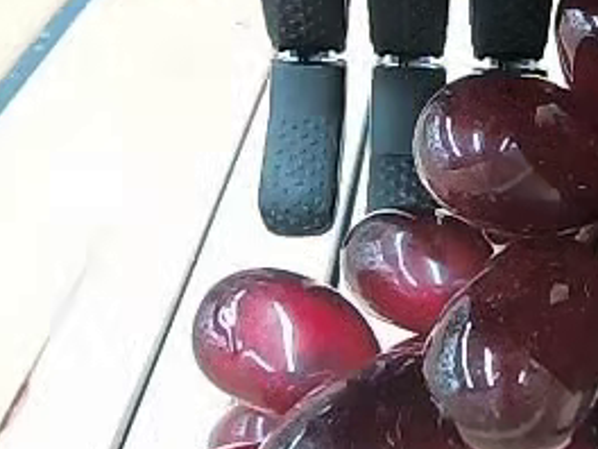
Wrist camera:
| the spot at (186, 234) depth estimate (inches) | 11.3 |
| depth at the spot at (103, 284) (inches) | 11.8 |
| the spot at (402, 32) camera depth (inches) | 5.3 |
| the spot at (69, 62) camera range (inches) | 13.1 |
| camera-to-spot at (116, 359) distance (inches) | 10.6 |
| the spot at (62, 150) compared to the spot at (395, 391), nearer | spot at (395, 391) |
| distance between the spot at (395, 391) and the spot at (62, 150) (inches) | 10.5 |
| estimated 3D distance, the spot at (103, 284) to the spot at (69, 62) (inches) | 4.1 |
